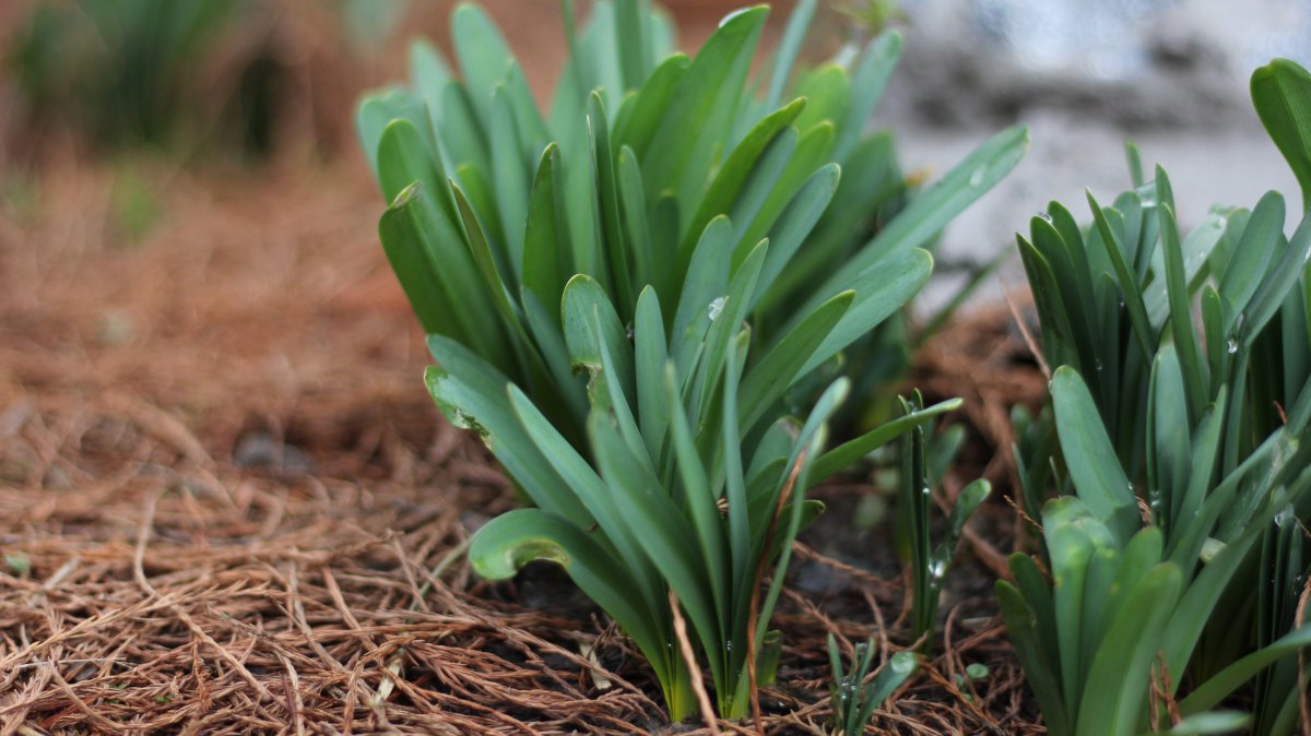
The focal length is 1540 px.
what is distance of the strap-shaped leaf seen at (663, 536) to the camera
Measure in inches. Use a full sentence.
From the lens, the strap-shaped leaf seen at (663, 536) is about 19.8 in away.
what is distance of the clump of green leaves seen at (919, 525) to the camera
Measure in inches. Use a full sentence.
From the lens, the clump of green leaves seen at (919, 525) is about 22.0 in away.
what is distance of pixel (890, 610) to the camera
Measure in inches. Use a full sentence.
From the lens, pixel (890, 610) is about 24.7 in away.
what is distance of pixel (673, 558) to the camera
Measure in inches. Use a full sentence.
From the lens, pixel (673, 558) is about 19.9 in away.
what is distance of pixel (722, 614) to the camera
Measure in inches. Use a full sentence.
From the lens, pixel (722, 614) is about 20.6 in away.
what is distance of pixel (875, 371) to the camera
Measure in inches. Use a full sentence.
From the lens, pixel (875, 371) is about 27.8 in away.
